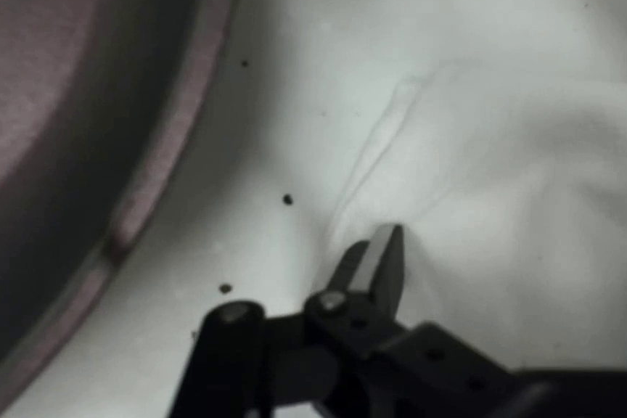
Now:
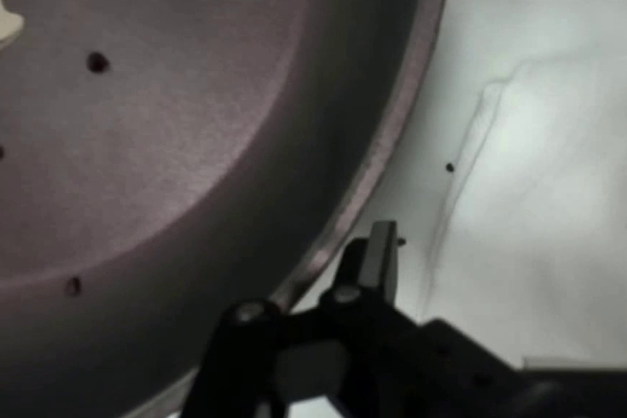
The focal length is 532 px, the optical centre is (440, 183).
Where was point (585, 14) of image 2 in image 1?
[447, 30]
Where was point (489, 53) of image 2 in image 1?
[337, 67]
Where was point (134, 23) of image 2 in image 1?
out of view
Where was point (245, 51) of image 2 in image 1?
[16, 46]
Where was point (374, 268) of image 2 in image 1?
on the gripper
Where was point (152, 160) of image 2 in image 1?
out of view
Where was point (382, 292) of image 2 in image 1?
on the gripper
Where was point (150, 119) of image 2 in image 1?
out of view
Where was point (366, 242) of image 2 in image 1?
on the gripper
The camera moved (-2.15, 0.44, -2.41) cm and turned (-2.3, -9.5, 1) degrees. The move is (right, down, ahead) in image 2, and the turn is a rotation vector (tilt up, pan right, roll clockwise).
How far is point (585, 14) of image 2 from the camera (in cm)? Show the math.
Match in image 1: (447, 30)
Lens distortion: small
With the camera's turn undone = (447, 30) rotated by (2.3, 9.5, -1) degrees = (534, 3)
Shift in x = 534 - 585 = -51 px
Pixels from centre = 534 - 440 = 94 px
Depth = (focal length * move right - pixels from centre * move ahead) / shift = (532 * (-2.15) - 94 * (-2.41)) / (-51) = (-1143.8 - (-226.54)) / (-51) = -917.26 / (-51) = 18.0 cm
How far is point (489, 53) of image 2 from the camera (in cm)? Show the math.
Match in image 1: (337, 67)
Lens distortion: small
With the camera's turn undone = (337, 67) rotated by (2.3, 9.5, -1) degrees = (424, 48)
Shift in x = 424 - 489 = -65 px
Pixels from centre = 424 - 440 = -16 px
Depth = (focal length * move right - pixels from centre * move ahead) / shift = (532 * (-2.15) - (-16) * (-2.41)) / (-65) = (-1143.8 - 38.56) / (-65) = -1182.36 / (-65) = 18.2 cm
